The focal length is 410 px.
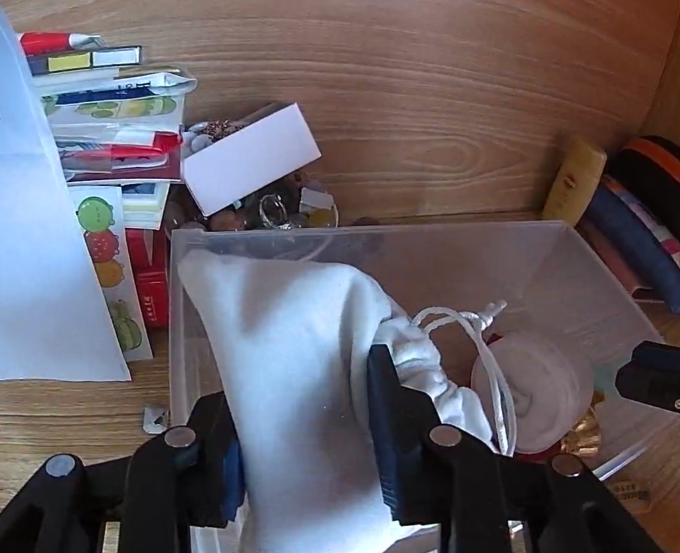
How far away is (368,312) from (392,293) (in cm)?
13.8

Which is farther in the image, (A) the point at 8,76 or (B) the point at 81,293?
(B) the point at 81,293

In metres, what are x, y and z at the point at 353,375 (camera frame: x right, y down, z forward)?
(0.004, 0.027, 0.111)

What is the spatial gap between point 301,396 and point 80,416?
152 millimetres

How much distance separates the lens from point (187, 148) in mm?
199

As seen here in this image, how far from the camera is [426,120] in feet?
0.99

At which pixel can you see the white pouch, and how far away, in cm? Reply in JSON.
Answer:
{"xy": [303, 359], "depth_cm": 10.9}

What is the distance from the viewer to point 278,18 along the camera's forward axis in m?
0.21

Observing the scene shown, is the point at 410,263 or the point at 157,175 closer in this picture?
the point at 157,175

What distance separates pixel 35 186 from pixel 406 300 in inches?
8.59

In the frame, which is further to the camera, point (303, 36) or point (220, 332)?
point (303, 36)

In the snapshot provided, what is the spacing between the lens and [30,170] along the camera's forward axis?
0.11 meters

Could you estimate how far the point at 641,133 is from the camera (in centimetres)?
37.9

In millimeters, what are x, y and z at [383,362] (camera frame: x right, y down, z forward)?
(12, 23, 107)

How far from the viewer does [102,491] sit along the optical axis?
0.210 ft

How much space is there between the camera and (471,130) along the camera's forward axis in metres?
0.32

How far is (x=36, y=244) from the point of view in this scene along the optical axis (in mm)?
129

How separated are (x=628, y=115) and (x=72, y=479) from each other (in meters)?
0.54
